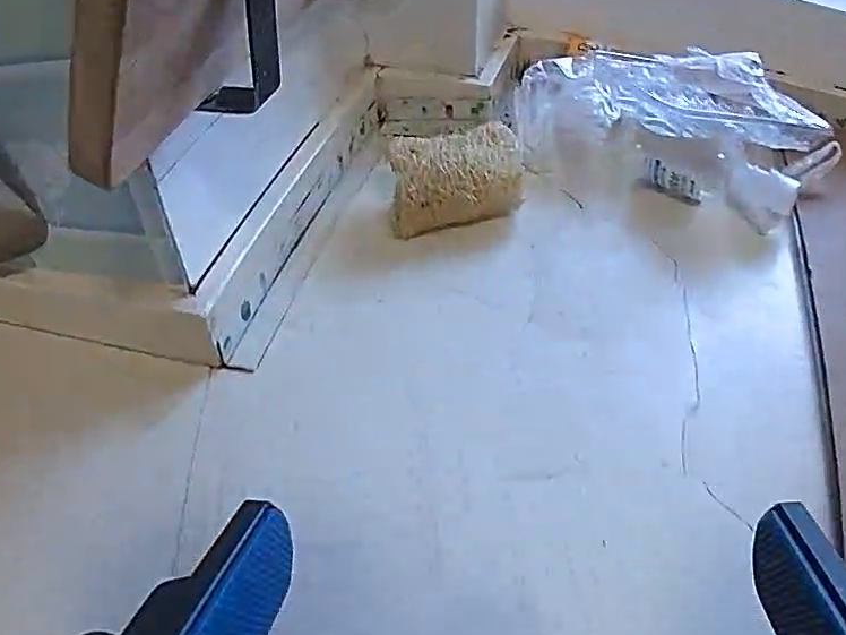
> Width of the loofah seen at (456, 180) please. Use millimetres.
About 82 mm across.
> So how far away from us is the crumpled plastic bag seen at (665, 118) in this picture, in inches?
17.4 in or so.
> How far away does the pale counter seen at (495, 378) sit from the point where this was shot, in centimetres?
Close to 36.0 cm.
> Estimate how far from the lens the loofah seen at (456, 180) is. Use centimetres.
Maybe 42.0 cm.
